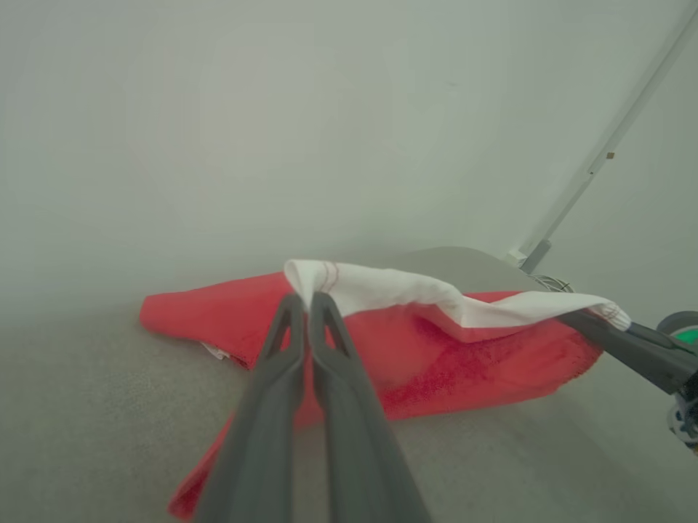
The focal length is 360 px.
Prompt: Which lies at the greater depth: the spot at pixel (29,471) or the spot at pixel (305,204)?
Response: The spot at pixel (305,204).

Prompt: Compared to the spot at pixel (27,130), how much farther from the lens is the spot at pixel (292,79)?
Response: Around 14.2 centimeters.

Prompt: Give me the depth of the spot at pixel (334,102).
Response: Around 46.3 centimeters.

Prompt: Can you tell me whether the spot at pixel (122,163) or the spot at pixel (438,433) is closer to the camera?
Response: The spot at pixel (438,433).

